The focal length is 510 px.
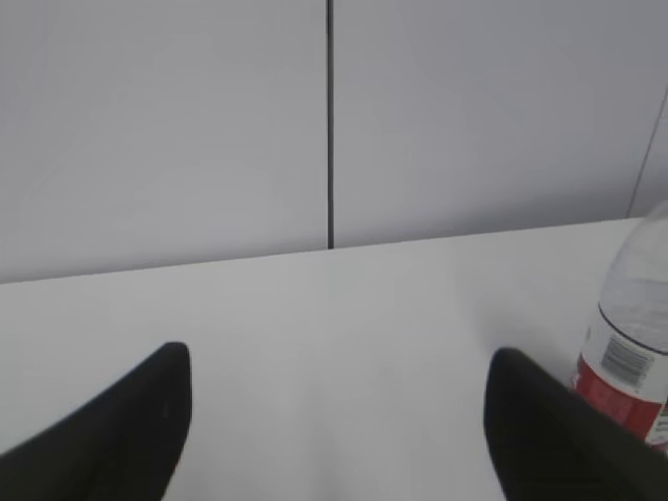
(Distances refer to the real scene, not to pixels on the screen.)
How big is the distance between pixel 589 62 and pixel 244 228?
38.3cm

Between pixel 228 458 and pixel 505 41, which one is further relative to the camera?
pixel 505 41

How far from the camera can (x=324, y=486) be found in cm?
29.0

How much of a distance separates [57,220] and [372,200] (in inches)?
11.99

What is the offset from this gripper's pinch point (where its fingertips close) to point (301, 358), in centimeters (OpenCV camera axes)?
(-2.9, 5.8, 26.1)

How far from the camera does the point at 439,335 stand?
40.7cm

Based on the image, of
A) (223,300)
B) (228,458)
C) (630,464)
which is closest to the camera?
(630,464)

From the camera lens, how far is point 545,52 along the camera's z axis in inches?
19.71

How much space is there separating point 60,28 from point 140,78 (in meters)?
0.066

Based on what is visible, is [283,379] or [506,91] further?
[506,91]

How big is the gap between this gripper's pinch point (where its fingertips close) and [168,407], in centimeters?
4.0

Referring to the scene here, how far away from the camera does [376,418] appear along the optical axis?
33.9 cm

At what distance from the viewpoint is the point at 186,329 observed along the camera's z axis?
0.407 meters

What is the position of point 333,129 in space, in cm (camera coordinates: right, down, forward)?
(-0.4, -10.4, 49.8)

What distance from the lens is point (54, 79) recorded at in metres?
0.421

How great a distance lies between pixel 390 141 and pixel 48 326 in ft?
1.137

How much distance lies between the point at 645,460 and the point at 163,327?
1.257 feet

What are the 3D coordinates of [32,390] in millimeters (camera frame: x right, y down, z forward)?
(-208, 105, 352)

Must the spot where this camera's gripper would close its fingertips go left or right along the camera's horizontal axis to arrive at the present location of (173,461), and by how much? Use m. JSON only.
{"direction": "left", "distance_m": 0.037}

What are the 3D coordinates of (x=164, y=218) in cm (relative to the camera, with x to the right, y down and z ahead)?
(-16.9, -1.7, 50.1)

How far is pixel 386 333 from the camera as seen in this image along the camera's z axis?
408 millimetres

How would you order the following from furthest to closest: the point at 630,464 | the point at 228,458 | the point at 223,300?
the point at 223,300, the point at 228,458, the point at 630,464

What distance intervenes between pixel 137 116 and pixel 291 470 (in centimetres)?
32.0

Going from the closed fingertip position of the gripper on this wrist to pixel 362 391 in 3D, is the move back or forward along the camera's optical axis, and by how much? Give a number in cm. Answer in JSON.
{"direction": "forward", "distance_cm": 23.6}

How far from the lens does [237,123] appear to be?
47.8 centimetres

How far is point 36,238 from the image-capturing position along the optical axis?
0.479 meters

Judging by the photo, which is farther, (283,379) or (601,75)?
(601,75)
